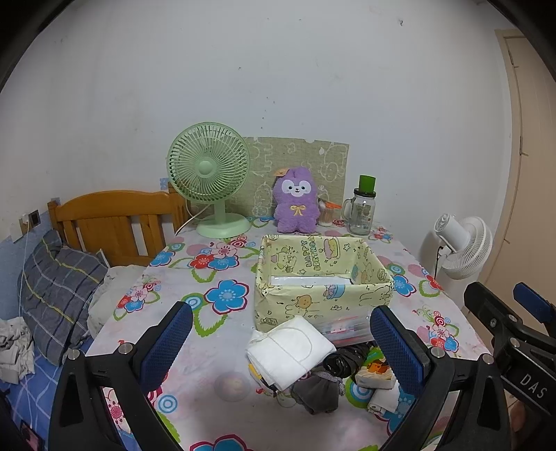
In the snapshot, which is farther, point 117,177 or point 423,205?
point 423,205

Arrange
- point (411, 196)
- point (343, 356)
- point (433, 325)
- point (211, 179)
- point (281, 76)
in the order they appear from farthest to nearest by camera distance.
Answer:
1. point (411, 196)
2. point (281, 76)
3. point (211, 179)
4. point (433, 325)
5. point (343, 356)

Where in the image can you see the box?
(321, 283)

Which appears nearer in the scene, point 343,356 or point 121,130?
point 343,356

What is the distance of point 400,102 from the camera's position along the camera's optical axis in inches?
22.76

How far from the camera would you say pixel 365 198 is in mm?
605

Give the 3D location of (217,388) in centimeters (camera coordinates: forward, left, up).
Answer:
(21.6, 7.9, -18.6)

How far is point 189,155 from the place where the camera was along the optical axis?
0.456 m

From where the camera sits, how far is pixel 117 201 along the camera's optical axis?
0.677m

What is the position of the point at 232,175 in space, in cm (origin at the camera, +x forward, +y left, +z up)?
(50.0, 11.8, 16.3)

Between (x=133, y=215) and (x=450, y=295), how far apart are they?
70.46 inches

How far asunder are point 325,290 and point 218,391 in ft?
0.627

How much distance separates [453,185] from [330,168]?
62.2 cm

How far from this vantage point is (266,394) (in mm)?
215

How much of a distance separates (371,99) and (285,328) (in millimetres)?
766

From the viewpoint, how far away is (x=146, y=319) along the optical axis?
0.995 ft

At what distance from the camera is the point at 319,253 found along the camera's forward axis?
40.5 cm

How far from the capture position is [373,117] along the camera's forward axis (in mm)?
613

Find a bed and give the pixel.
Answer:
(52, 284)
